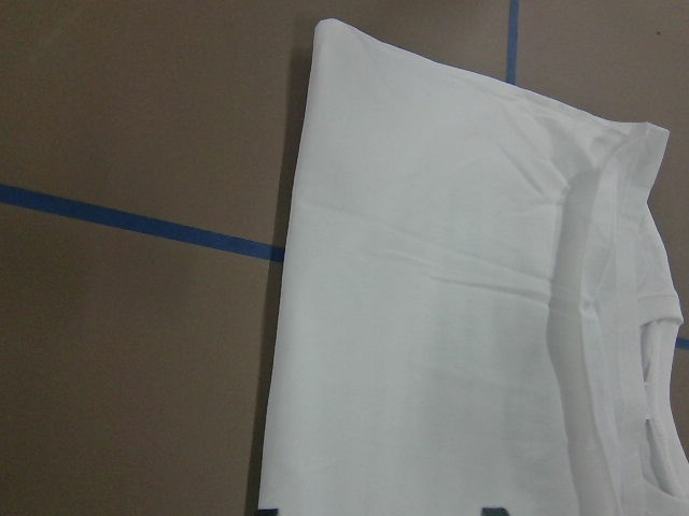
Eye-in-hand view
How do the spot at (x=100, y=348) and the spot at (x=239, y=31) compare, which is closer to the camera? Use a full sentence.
The spot at (x=100, y=348) and the spot at (x=239, y=31) differ in depth, and the closer of them is the spot at (x=100, y=348).
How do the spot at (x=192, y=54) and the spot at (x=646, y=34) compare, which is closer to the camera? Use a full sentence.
The spot at (x=192, y=54) and the spot at (x=646, y=34) differ in depth, and the closer of them is the spot at (x=192, y=54).
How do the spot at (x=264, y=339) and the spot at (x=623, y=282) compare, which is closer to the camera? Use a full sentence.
The spot at (x=264, y=339) and the spot at (x=623, y=282) differ in depth, and the closer of them is the spot at (x=264, y=339).
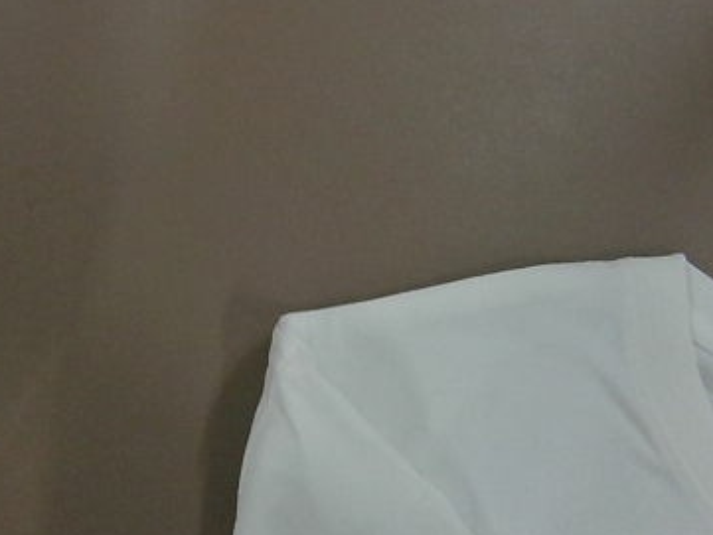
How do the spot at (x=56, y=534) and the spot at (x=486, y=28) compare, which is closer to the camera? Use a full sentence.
The spot at (x=56, y=534) and the spot at (x=486, y=28) differ in depth, and the closer of them is the spot at (x=56, y=534).
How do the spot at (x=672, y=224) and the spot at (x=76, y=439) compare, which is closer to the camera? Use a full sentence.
The spot at (x=672, y=224) and the spot at (x=76, y=439) differ in depth, and the closer of them is the spot at (x=76, y=439).
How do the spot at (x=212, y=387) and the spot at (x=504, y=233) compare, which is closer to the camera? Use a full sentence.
The spot at (x=212, y=387) and the spot at (x=504, y=233) differ in depth, and the closer of them is the spot at (x=212, y=387).
